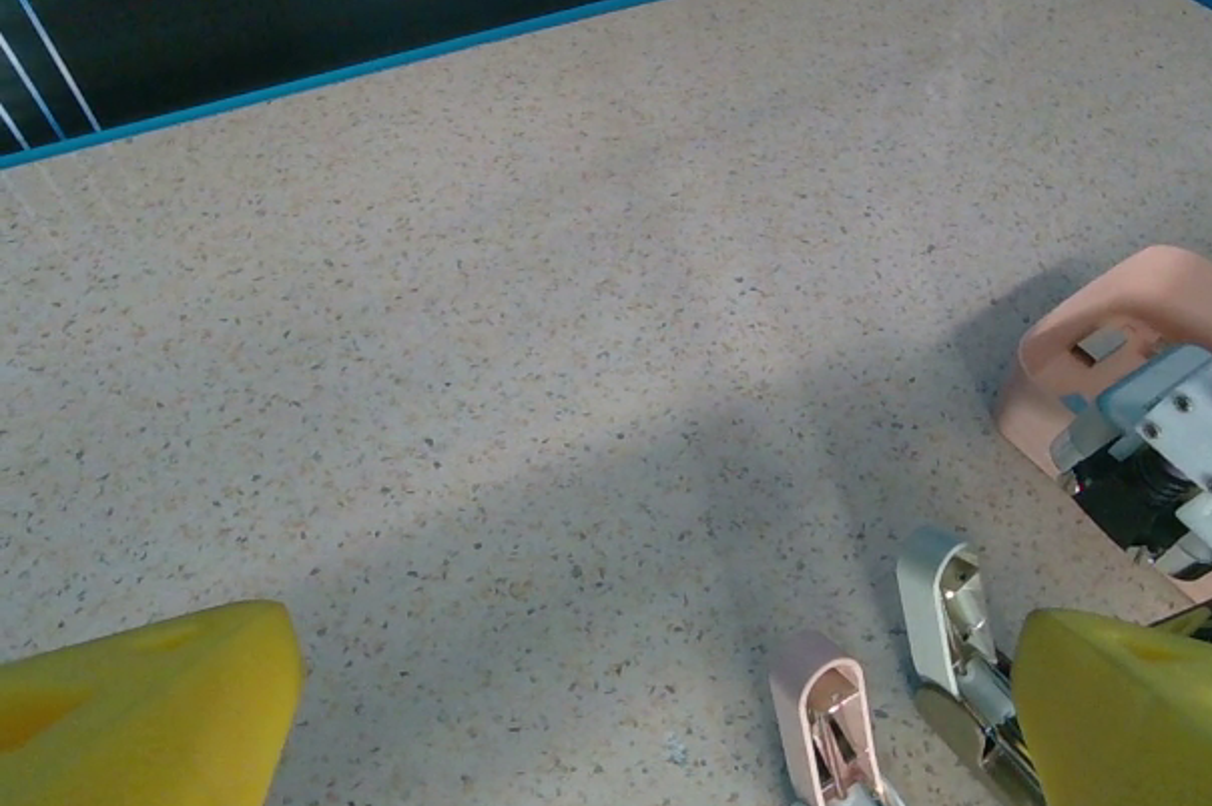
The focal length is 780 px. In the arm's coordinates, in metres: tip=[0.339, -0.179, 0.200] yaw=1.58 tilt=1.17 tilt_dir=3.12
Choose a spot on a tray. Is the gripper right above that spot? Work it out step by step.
Tray: at (1204, 293)
Going straight down, the gripper lands: below the image
Error right in the image: about 0.267 m
Error up in the image: about 0.224 m
Image right, in the arm's axes = (cos(yaw), sin(yaw)) = (cos(1.58), sin(1.58)) = (-0.009, 1.000)
Image up, in the arm's axes = (-sin(yaw), cos(yaw)) = (-1.000, -0.009)
Move = error right * image right + error up * image up = 0.267 * (-0.009, 1.000) + 0.224 * (-1.000, -0.009) = (-0.226, 0.265) m
Goal = tip + move = (0.339, -0.179) + (-0.226, 0.265) = (0.113, 0.086) m
Length of the move = sqrt((-0.226)^2 + 0.265^2) = 0.348 m
Lined up (within 0.02 m)? 0.348 >= 0.02, so no
